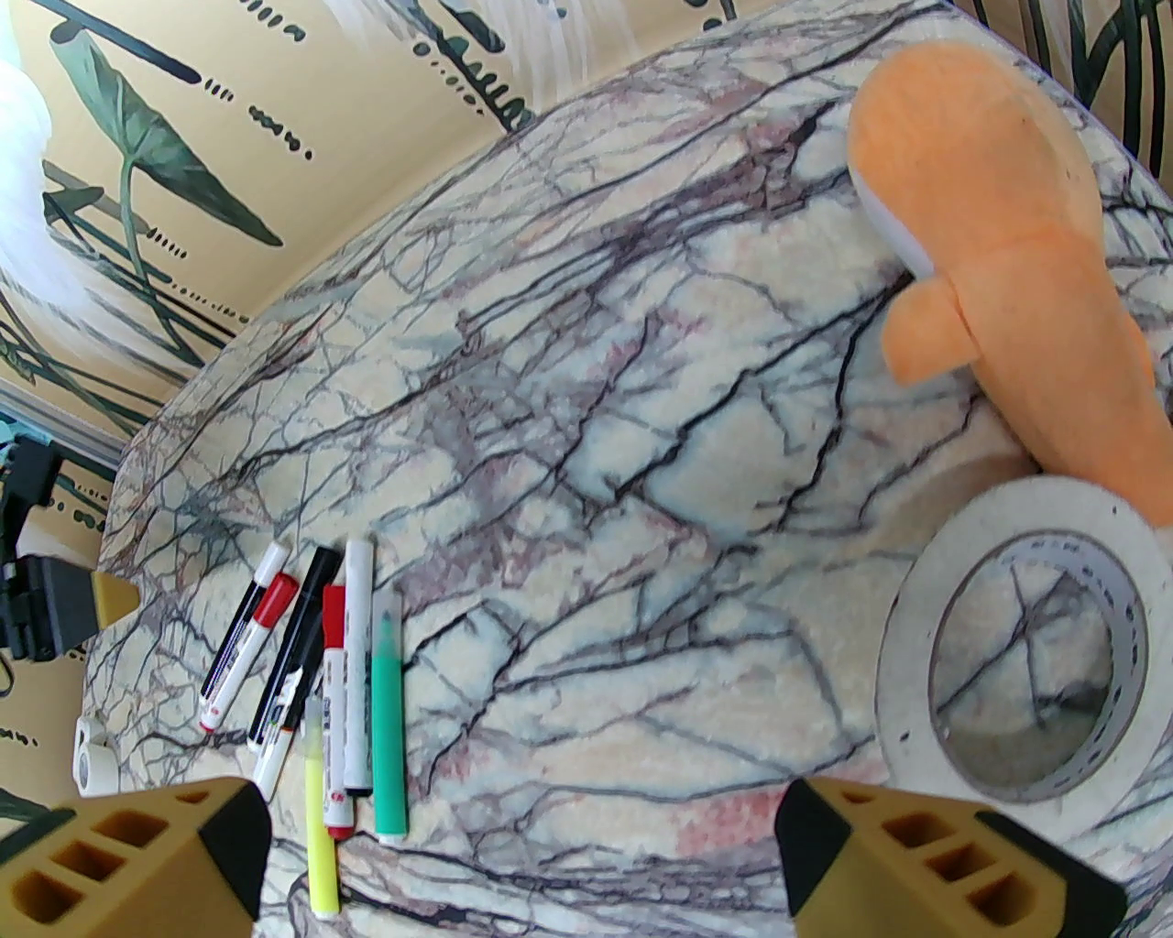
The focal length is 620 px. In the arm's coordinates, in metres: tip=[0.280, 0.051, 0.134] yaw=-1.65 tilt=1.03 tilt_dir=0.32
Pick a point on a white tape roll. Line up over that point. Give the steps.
White tape roll: pixel (1027, 641)
Where the gripper would land: (750, 746)
Offset right in the picture ≈ 0.109 m
Offset up in the picture ≈ 0.016 m
Picture right, in the arm's axes = (cos(yaw), sin(yaw)) = (cos(-1.65), sin(-1.65)) = (-0.079, -0.997)
Picture up, in the arm's axes = (-sin(yaw), cos(yaw)) = (0.997, -0.079)
Move = offset right · picture right + offset up · picture up = 0.109 · (-0.079, -0.997) + 0.016 · (0.997, -0.079) = (0.007, -0.110) m
Goal = tip + move = (0.280, 0.051) + (0.007, -0.110) = (0.287, -0.059) m
Length of the move = √(0.007² + (-0.110)²) = 0.110 m
Lined up before moving (within 0.02 m)? 0.110 ≥ 0.02, so no
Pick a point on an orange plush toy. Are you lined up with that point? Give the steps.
Orange plush toy: pixel (1009, 230)
Where the gripper would land: (750, 746)
Offset right in the picture ≈ 0.132 m
Offset up in the picture ≈ 0.130 m
Picture right, in the arm's axes = (cos(yaw), sin(yaw)) = (cos(-1.65), sin(-1.65)) = (-0.079, -0.997)
Picture up, in the arm's axes = (-sin(yaw), cos(yaw)) = (0.997, -0.079)
Move = offset right · picture right + offset up · picture up = 0.132 · (-0.079, -0.997) + 0.130 · (0.997, -0.079) = (0.119, -0.142) m
Goal = tip + move = (0.280, 0.051) + (0.119, -0.142) = (0.399, -0.091) m
Length of the move = √(0.119² + (-0.142)²) = 0.185 m
Lined up (within 0.02 m)? 0.185 ≥ 0.02, so no
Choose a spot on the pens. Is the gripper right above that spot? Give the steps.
Pens: pixel (312, 678)
Where the gripper would land: (750, 746)
Offset right in the picture ≈ -0.246 m
Offset up in the picture ≈ 0.040 m
Picture right, in the arm's axes = (cos(yaw), sin(yaw)) = (cos(-1.65), sin(-1.65)) = (-0.079, -0.997)
Picture up, in the arm's axes = (-sin(yaw), cos(yaw)) = (0.997, -0.079)
Move = offset right · picture right + offset up · picture up = -0.246 · (-0.079, -0.997) + 0.040 · (0.997, -0.079) = (0.059, 0.242) m
Goal = tip + move = (0.280, 0.051) + (0.059, 0.242) = (0.339, 0.293) m
Length of the move = √(0.059² + 0.242²) = 0.249 m
Lined up (within 0.02 m)? 0.249 ≥ 0.02, so no
